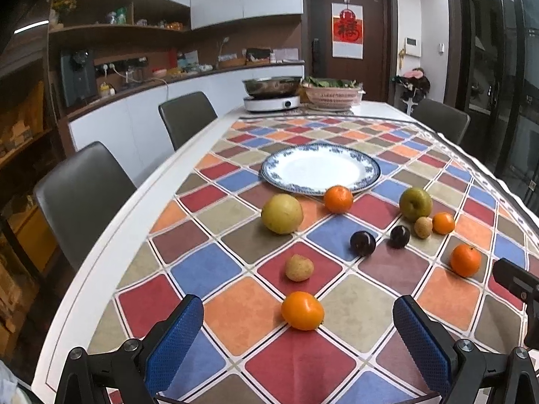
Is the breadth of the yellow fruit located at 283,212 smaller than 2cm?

no

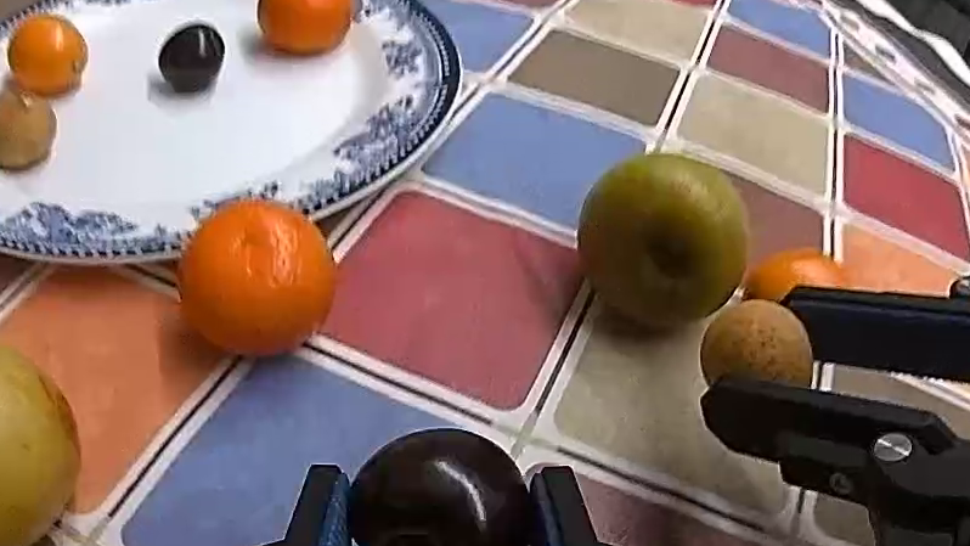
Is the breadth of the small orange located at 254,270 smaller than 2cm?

no

